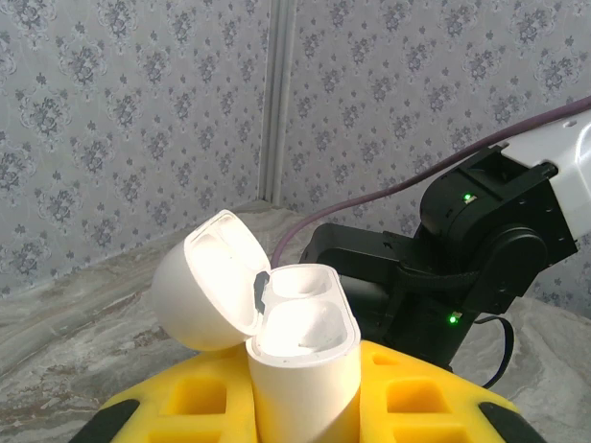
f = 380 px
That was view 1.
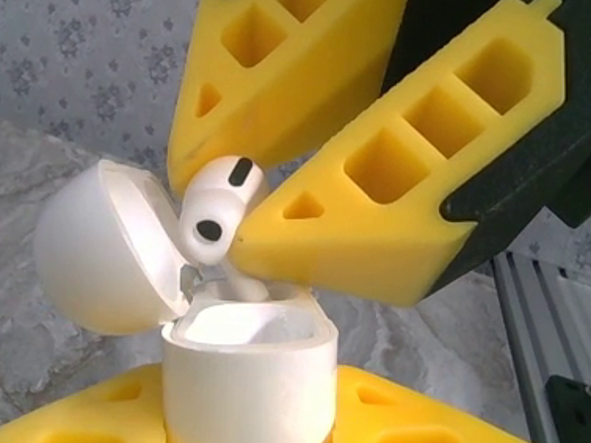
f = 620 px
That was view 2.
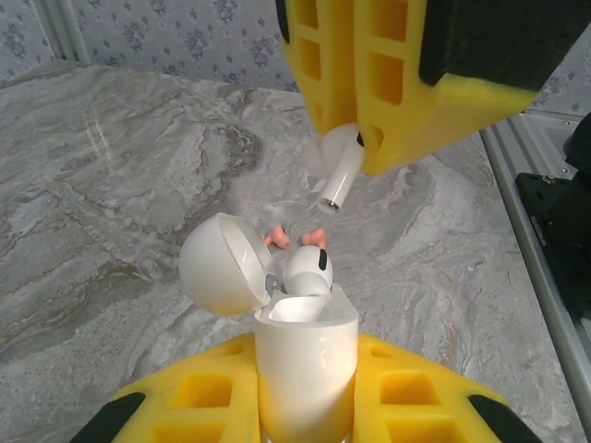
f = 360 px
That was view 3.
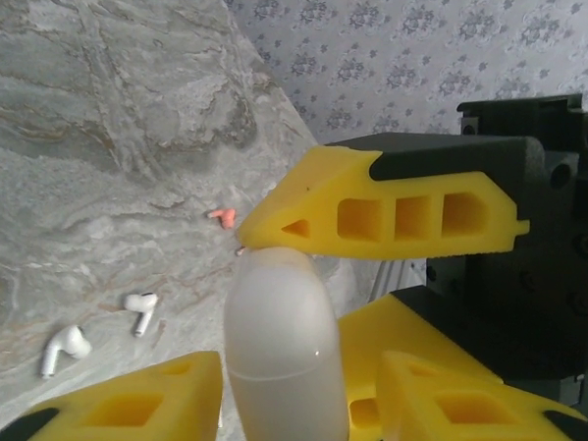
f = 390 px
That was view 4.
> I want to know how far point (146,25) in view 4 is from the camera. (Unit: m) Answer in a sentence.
The estimated depth of point (146,25) in view 4 from the camera is 0.445m.
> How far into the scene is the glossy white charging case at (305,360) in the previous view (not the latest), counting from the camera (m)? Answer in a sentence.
Relative to the camera, the glossy white charging case at (305,360) in the previous view (not the latest) sits at a depth of 0.064m.
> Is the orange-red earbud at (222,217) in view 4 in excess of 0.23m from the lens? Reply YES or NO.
YES
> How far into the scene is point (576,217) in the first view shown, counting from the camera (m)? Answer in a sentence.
The distance between the camera and point (576,217) in the first view shown comes out to 0.211m.
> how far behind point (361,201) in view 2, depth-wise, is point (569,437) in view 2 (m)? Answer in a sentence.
Compared with point (361,201) in view 2, point (569,437) in view 2 is farther from the lens by 0.373m.
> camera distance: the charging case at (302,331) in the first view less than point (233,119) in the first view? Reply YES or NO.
YES
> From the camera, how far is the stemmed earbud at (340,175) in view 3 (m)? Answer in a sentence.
Looking through the camera, the stemmed earbud at (340,175) in view 3 is about 0.088m away.
